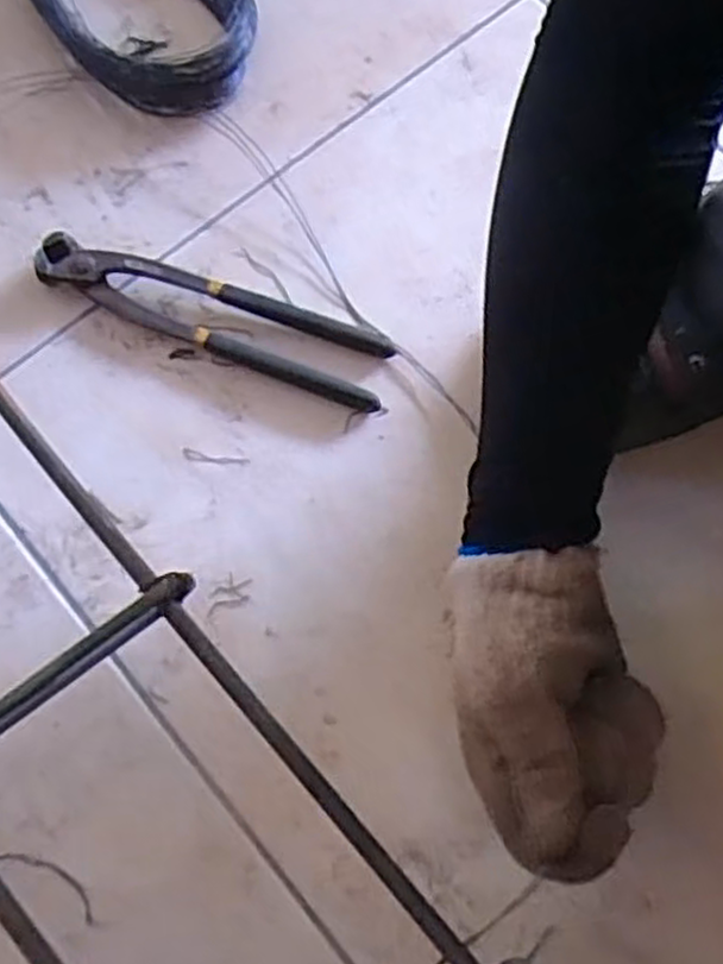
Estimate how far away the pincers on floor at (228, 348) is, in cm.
51.7
